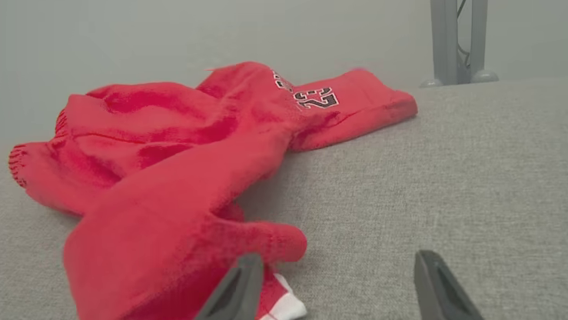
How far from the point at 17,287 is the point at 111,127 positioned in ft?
0.340

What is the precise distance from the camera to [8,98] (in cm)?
83.9

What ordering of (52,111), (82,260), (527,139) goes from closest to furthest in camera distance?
(82,260)
(527,139)
(52,111)

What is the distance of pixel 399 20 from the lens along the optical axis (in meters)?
0.524

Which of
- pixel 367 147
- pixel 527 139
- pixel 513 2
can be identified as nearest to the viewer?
pixel 527 139

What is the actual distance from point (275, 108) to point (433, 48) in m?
0.379

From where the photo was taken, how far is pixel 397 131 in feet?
0.785

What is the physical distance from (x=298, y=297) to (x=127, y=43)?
2.076 feet

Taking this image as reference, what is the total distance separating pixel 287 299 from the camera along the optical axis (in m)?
0.142

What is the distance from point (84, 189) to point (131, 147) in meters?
0.035

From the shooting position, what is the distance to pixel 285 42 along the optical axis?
23.34 inches

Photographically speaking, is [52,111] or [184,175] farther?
[52,111]

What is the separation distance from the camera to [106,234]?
0.147m

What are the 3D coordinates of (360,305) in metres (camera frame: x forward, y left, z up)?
(0.138, -0.029, -0.055)

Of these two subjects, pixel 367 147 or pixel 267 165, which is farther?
pixel 367 147

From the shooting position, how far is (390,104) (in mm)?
246

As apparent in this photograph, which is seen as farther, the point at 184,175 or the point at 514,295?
the point at 184,175

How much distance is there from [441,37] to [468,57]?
52 millimetres

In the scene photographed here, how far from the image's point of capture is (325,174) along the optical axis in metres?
0.218

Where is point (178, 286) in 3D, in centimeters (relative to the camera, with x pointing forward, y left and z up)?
(12.9, 3.5, -4.2)

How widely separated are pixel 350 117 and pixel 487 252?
0.434 feet

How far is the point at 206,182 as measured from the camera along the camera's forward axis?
5.87 inches

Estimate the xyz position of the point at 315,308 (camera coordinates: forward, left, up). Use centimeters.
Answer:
(14.3, -1.2, -5.8)
